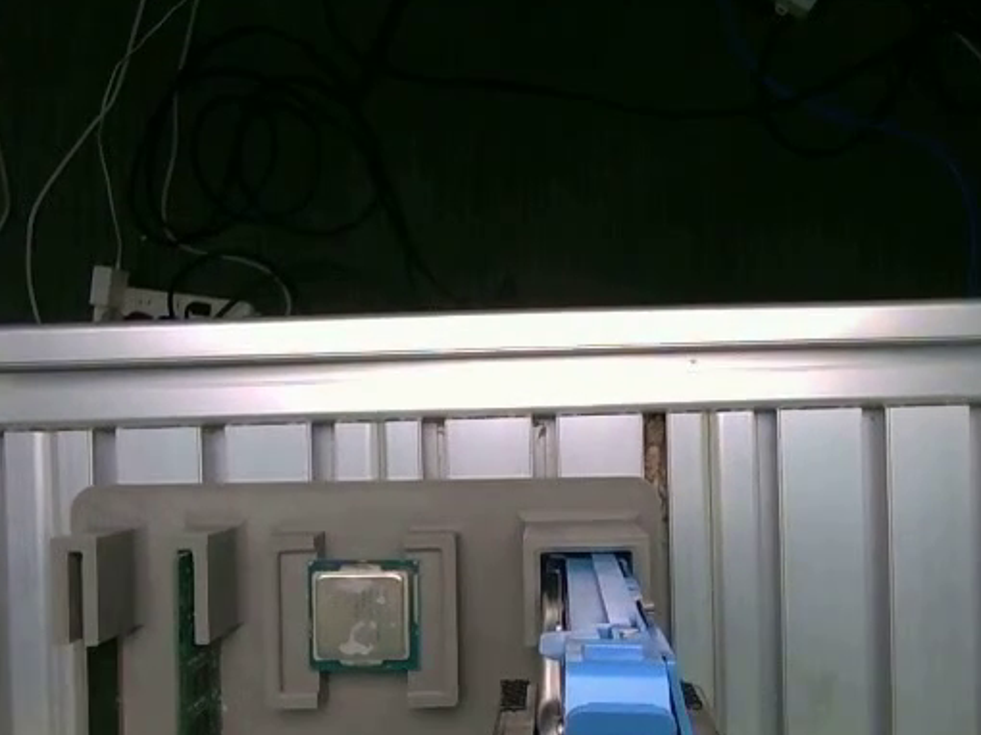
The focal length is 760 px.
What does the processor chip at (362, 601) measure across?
I'd say 3.5 cm.
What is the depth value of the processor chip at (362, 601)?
Its depth is about 25.4 cm.
